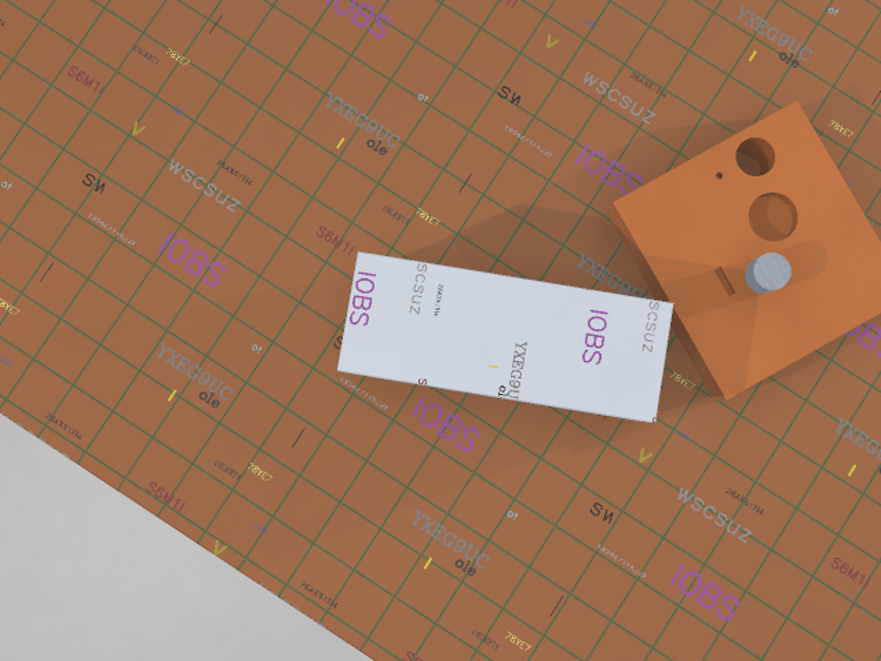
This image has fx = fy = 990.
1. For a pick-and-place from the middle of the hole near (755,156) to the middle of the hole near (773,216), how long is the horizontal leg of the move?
4.7 cm
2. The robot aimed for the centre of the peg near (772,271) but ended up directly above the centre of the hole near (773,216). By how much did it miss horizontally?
4.5 cm
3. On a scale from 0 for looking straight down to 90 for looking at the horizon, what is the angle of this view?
5 degrees
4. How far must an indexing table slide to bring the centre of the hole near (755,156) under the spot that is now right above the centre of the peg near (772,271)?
9.0 cm
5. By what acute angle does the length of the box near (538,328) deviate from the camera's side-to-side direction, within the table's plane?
10 degrees
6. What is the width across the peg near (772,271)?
2.7 cm
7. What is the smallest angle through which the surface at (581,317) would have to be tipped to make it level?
0 degrees
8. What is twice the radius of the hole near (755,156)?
3.0 cm
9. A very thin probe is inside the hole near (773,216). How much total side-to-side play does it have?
3.7 cm
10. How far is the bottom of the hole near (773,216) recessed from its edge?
1.3 cm
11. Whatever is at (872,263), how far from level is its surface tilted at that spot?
0 degrees
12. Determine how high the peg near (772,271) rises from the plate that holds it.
2.4 cm
